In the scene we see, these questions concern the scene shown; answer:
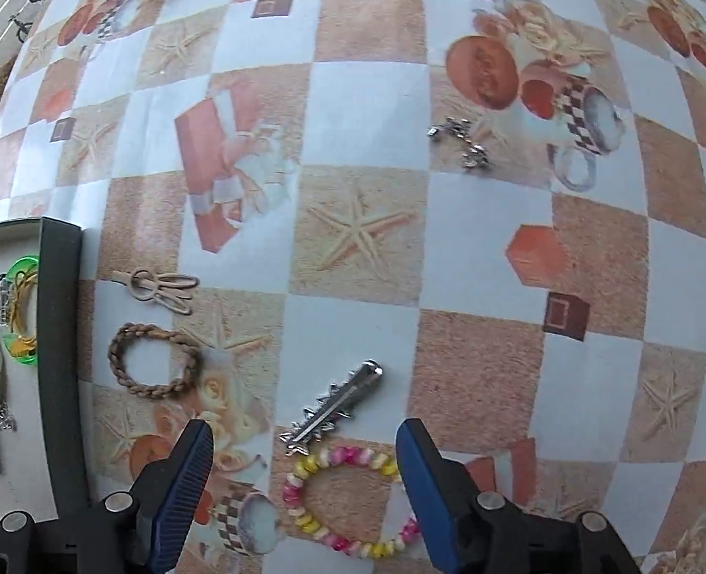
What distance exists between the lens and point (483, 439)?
168 mm

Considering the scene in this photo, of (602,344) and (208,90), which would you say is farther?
(208,90)

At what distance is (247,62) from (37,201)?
7.39 inches

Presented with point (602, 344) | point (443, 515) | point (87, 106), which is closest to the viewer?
point (443, 515)

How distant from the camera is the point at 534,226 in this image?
0.171 meters

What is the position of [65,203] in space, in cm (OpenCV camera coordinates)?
(-19.8, -6.6, 20.6)

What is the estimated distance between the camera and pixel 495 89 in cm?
17.7

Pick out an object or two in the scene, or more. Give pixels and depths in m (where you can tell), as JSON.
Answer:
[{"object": "spiky silver metal barrette", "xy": [335, 408], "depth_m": 0.170}, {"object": "braided brown ring", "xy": [157, 362]}, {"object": "small silver trinket", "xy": [461, 144], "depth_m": 0.178}, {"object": "tan looped hairpin", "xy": [163, 288], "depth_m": 0.190}]

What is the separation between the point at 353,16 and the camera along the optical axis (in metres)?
0.190

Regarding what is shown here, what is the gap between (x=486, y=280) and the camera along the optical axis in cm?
17.3

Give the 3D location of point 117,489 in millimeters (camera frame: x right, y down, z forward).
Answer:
(-156, 133, 190)

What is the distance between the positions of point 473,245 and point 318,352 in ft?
0.299

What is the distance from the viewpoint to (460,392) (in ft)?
0.561

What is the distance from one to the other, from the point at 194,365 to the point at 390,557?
0.151 meters

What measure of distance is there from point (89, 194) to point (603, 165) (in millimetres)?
313

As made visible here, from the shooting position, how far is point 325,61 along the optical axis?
0.189 meters

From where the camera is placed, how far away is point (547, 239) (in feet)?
0.559

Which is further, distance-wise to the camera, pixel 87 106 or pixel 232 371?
pixel 87 106
